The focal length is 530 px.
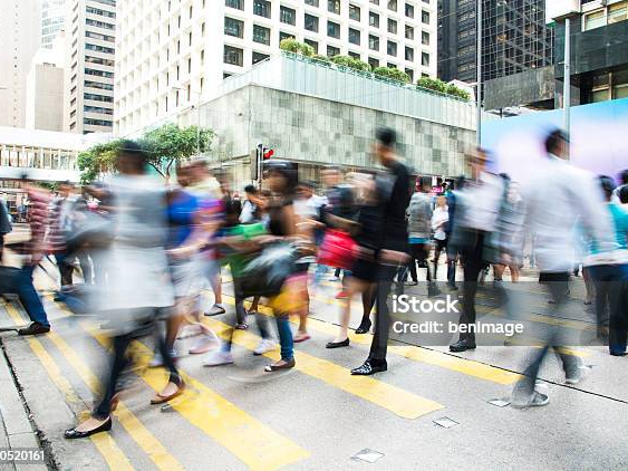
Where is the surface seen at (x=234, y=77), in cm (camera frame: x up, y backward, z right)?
(1166, -3939, -585)

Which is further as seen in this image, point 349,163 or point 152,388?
point 349,163

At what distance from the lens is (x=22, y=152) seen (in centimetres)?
6671

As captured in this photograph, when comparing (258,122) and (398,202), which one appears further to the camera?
(258,122)

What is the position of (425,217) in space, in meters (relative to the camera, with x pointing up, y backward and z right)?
(0.32, -9.33, 1.96)

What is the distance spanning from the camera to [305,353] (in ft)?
18.0

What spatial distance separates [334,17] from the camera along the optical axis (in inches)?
2126

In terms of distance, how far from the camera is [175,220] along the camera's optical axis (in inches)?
174

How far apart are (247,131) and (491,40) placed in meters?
56.8

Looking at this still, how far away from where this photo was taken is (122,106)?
6662cm

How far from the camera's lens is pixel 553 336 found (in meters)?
3.84

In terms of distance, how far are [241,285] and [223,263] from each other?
2.28 ft

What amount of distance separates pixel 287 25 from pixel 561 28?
105ft

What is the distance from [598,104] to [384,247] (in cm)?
2030

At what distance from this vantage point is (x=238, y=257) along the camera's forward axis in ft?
15.4

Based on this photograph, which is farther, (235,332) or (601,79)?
(601,79)

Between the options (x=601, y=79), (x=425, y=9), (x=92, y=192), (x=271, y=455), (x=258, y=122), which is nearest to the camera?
(x=271, y=455)

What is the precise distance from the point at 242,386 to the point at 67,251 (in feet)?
5.88

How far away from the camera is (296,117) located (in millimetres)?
37167

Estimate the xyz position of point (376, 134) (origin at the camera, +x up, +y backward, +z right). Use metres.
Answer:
(0.84, -4.42, 0.52)

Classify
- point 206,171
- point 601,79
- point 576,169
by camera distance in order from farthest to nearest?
point 601,79 > point 206,171 > point 576,169

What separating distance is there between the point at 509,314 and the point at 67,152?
7364 centimetres

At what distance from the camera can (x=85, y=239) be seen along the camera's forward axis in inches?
144
